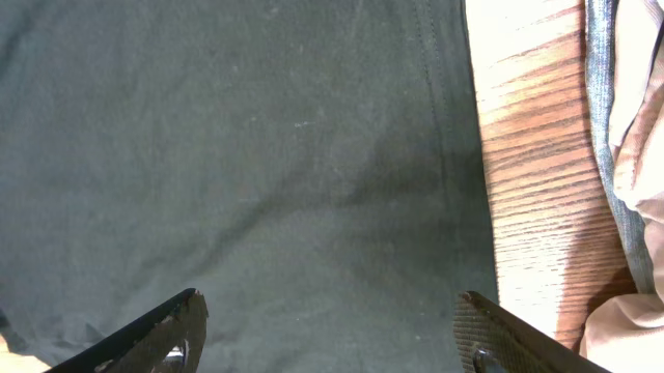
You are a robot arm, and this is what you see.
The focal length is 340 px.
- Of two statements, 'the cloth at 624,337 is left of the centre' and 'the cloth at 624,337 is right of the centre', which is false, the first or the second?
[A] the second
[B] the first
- B
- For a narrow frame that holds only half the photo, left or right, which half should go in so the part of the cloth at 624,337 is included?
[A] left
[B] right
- B
